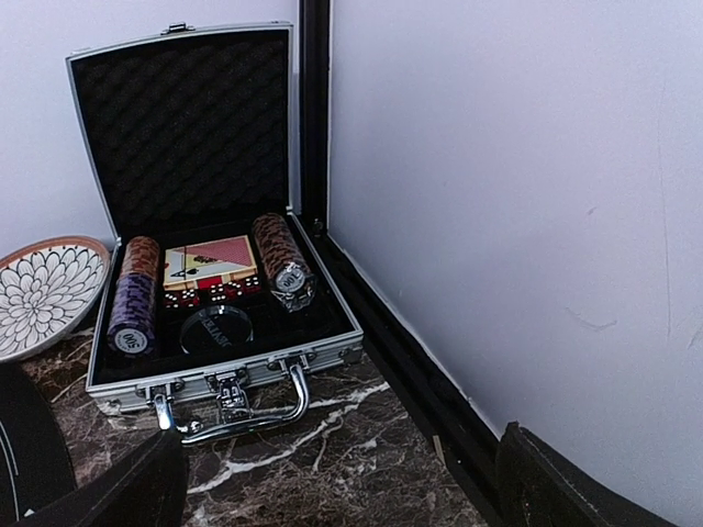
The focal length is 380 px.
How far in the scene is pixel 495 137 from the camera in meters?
0.222

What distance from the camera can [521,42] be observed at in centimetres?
17.9

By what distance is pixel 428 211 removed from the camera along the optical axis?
309 millimetres

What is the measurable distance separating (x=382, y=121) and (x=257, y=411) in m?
0.273

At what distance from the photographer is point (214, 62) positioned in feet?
0.957

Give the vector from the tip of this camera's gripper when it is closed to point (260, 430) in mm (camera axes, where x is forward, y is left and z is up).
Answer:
(139, 54, -60)

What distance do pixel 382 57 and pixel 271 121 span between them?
0.405 feet

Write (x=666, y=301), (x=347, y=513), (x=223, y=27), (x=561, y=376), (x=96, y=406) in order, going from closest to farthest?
(x=666, y=301)
(x=347, y=513)
(x=561, y=376)
(x=96, y=406)
(x=223, y=27)

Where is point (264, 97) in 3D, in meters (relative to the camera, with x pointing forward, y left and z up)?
(0.328, 0.073, 0.158)

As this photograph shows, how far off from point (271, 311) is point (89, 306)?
6.49 inches

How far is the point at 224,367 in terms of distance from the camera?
23.8 centimetres

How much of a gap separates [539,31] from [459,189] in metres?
0.130

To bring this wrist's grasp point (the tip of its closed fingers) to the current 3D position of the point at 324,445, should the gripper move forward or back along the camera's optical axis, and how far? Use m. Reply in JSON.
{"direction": "forward", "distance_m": 0.133}

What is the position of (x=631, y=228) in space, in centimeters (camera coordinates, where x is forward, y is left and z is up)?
(15.1, -14.7, 1.8)

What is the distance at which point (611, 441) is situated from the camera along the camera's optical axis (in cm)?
17.3

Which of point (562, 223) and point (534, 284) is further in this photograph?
point (534, 284)

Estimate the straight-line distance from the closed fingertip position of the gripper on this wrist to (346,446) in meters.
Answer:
0.148

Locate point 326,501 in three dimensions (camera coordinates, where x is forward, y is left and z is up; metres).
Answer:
(0.193, 0.009, -0.140)

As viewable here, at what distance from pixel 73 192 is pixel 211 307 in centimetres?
25.9

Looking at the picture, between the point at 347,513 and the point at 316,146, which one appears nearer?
the point at 347,513

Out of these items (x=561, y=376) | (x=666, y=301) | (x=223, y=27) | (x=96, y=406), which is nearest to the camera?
(x=666, y=301)

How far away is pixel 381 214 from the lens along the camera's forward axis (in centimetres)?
38.0

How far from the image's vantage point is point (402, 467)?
21.3cm

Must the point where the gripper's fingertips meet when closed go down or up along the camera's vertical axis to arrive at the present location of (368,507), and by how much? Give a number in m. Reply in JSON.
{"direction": "down", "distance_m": 0.092}

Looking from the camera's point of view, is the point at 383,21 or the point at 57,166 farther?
the point at 57,166

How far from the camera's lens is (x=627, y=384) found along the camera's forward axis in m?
0.163

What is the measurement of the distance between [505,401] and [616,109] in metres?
0.218
